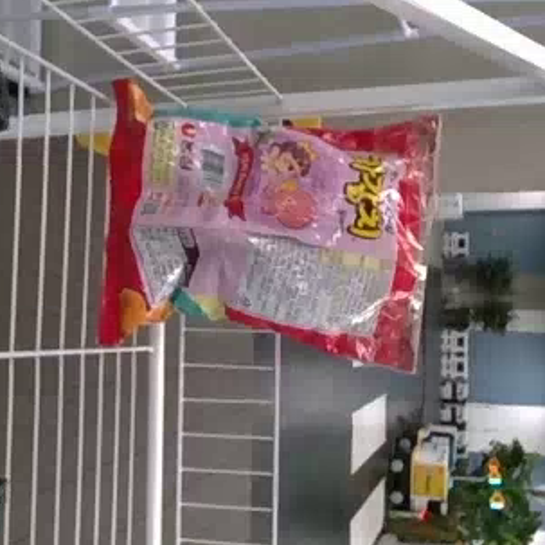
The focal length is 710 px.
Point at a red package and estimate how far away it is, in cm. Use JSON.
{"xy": [285, 229], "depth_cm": 44.7}
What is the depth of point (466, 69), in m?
1.495
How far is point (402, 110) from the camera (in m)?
0.513
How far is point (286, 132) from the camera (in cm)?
47.1
